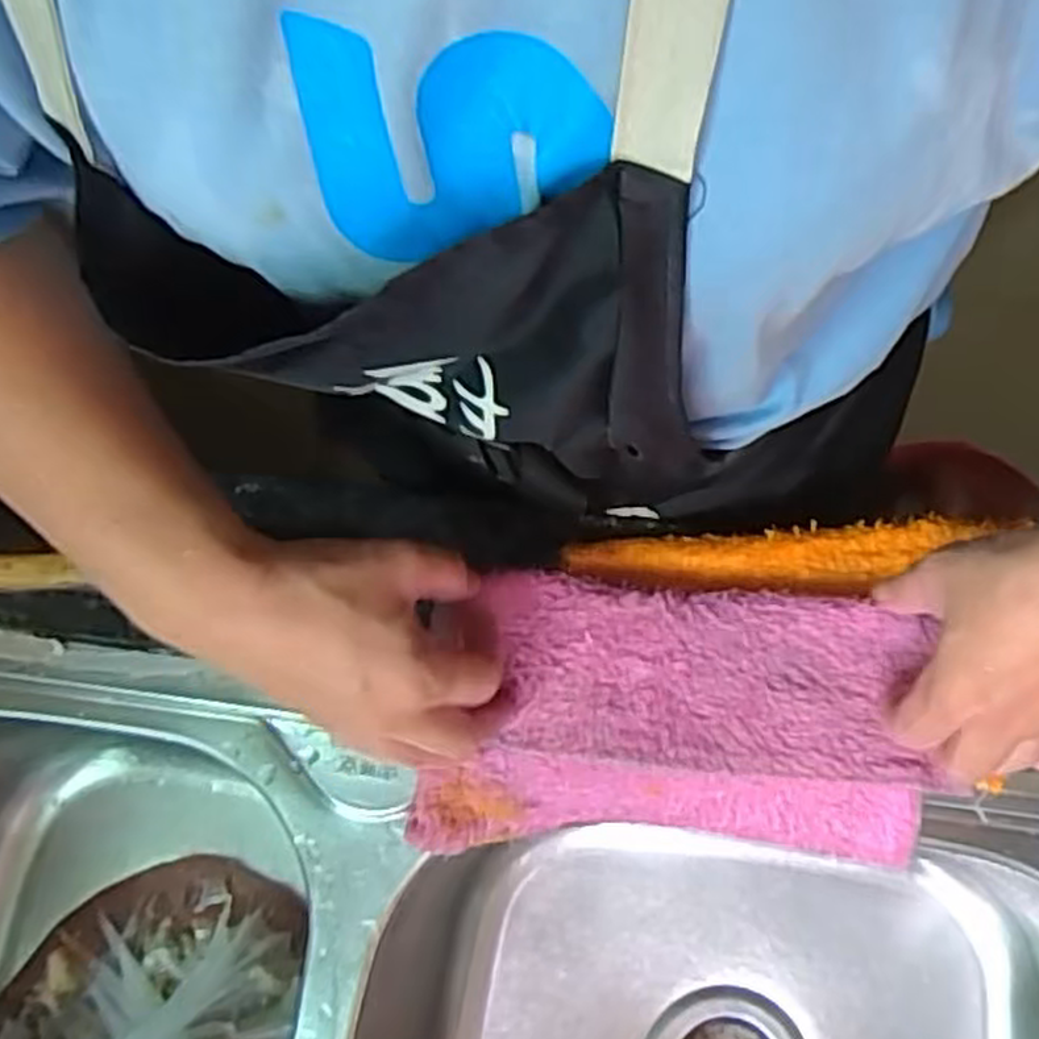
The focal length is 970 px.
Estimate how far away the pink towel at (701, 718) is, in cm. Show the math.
Edge pixels: (420, 771), (925, 785)
Real size ≈ 24.9 cm
Size in the image = √((925 - 420)² + (785 - 771)²) = 505 px
Depth = focal length · real size / size in the image = 970 · 24.9 / 505 = 47.8 cm
